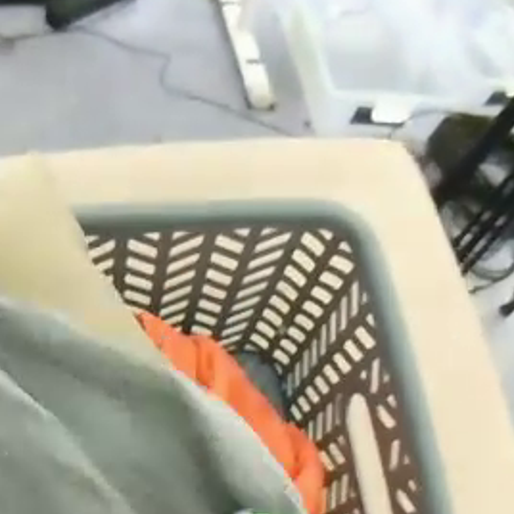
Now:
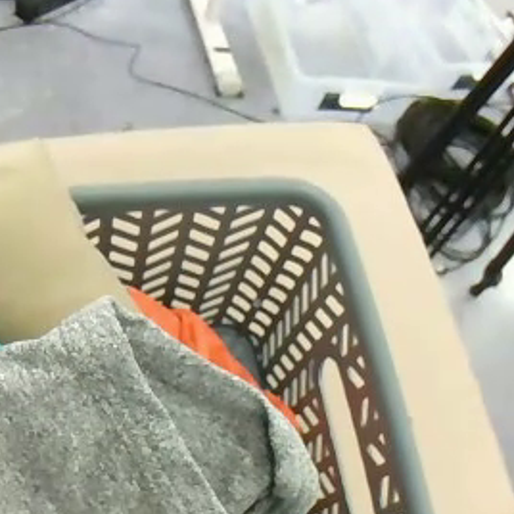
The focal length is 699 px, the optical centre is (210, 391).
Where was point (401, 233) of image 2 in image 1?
[435, 257]
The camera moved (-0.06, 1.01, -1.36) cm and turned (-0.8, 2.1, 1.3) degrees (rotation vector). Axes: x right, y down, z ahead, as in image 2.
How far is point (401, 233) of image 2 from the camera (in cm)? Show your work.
Match in image 1: (435, 257)
Lens distortion: too large to triangulate
Depth ~ 44.7 cm
